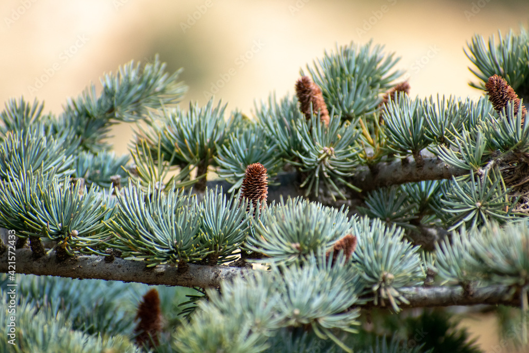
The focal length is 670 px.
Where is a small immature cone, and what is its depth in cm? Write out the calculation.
Location: (148, 320)
Edge pixels: (148, 346), (152, 289)
Span in pixels = √((152 - 148)² + (346 - 289)²) = 57 px
True span ≈ 4.0 cm
Depth = focal length · true span / span in pixels = 670 · 4.0 / 57 = 47.0 cm
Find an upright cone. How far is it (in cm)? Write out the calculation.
Location: (312, 99)
Edge pixels: (299, 79), (326, 125)
Span in pixels = √((326 - 299)² + (125 - 79)²) = 53 px
True span ≈ 4.0 cm
Depth = focal length · true span / span in pixels = 670 · 4.0 / 53 = 50.6 cm
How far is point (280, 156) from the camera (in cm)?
51.0
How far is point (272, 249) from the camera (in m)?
0.37
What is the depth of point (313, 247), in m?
0.38
